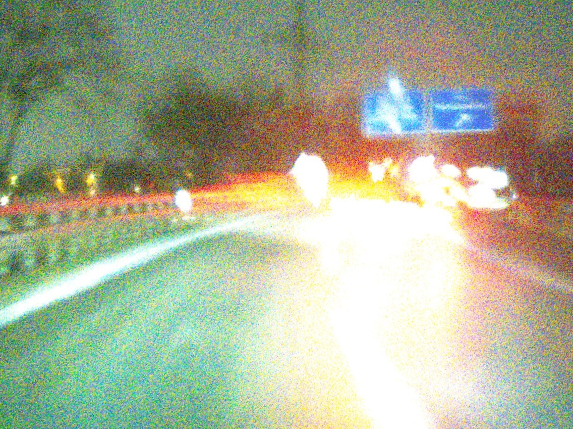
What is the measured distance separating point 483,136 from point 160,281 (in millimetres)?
50396

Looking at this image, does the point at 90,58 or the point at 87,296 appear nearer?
the point at 87,296

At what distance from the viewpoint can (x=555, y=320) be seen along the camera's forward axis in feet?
31.6

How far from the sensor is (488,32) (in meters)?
58.5

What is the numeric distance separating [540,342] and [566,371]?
1284 mm

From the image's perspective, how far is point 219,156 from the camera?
49.2 metres

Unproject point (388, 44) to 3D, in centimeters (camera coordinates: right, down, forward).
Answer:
(771, -1223, 5992)

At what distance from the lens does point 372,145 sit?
61.1m

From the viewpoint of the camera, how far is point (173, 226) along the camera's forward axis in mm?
26129

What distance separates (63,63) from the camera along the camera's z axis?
78.8ft

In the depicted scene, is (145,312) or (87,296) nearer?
(145,312)

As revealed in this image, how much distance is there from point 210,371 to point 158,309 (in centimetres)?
326

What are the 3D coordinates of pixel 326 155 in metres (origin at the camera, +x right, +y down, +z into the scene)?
(3.13, -4.35, 61.97)

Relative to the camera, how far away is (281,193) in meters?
61.8

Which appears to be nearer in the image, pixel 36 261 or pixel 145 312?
pixel 145 312

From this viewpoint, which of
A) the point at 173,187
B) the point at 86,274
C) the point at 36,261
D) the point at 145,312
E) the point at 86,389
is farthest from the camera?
the point at 173,187

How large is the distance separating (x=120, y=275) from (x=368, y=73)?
163 feet

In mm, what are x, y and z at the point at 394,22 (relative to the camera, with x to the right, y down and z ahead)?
(8052, -13709, 59568)

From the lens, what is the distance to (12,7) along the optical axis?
73.5ft

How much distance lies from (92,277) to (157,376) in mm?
6672

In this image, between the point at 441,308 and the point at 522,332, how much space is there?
1.77 m

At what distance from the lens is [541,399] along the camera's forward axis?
5.99 meters

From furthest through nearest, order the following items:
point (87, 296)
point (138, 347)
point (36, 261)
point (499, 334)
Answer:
point (36, 261)
point (87, 296)
point (499, 334)
point (138, 347)
